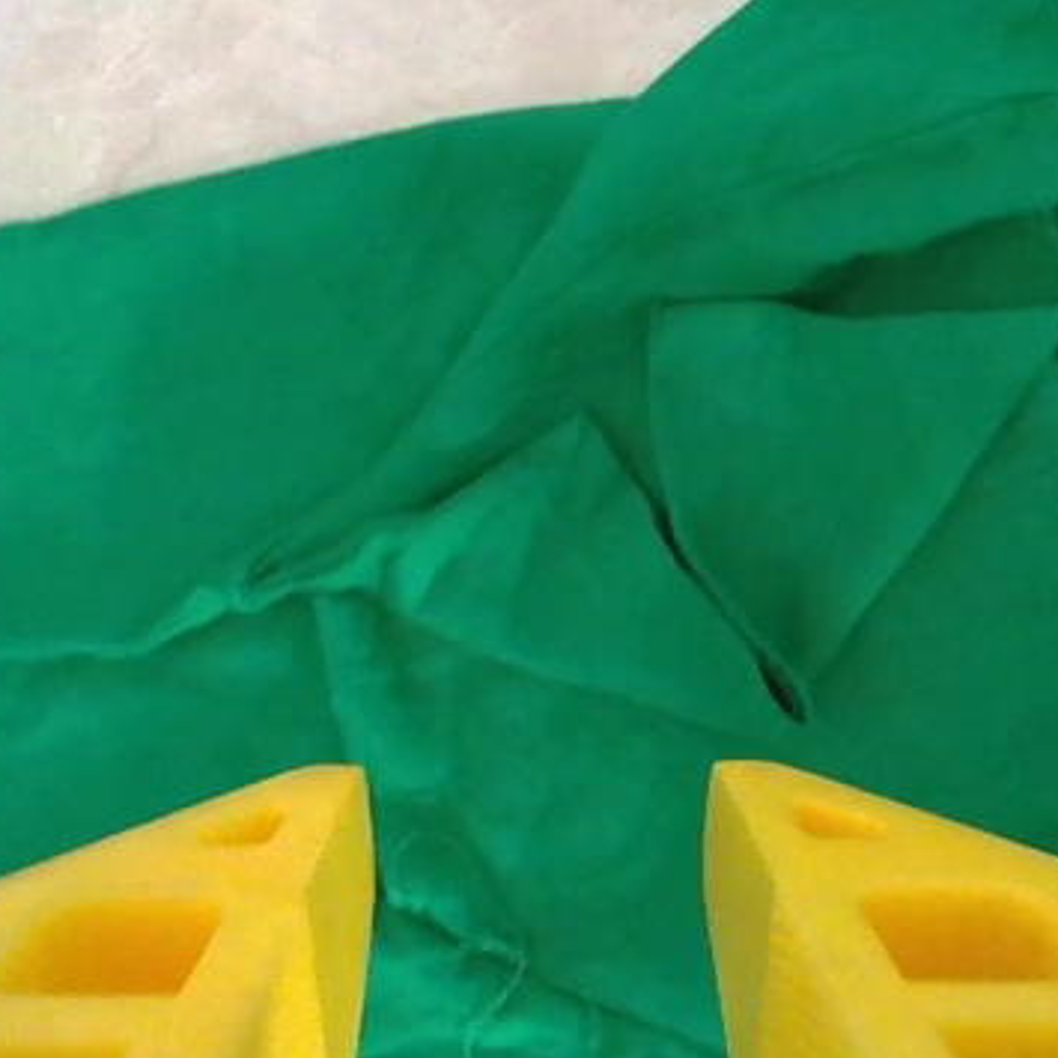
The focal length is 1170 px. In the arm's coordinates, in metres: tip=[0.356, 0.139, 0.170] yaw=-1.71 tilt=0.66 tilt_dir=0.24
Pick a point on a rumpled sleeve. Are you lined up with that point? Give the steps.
Rumpled sleeve: pixel (859, 409)
Spot straight below the gripper: (743, 661)
Offset right in the picture ≈ 0.025 m
Offset up in the picture ≈ 0.050 m
Picture right, in the arm's axes = (cos(yaw), sin(yaw)) = (cos(-1.71), sin(-1.71)) = (-0.139, -0.990)
Picture up, in the arm's axes = (-sin(yaw), cos(yaw)) = (0.990, -0.139)
Move = offset right · picture right + offset up · picture up = 0.025 · (-0.139, -0.990) + 0.050 · (0.990, -0.139) = (0.046, -0.032) m
Target = tip + move = (0.356, 0.139) + (0.046, -0.032) = (0.402, 0.107) m
Distance to move = √(0.046² + (-0.032)²) = 0.056 m
Lined up (within 0.02 m)? 0.056 ≥ 0.02, so no
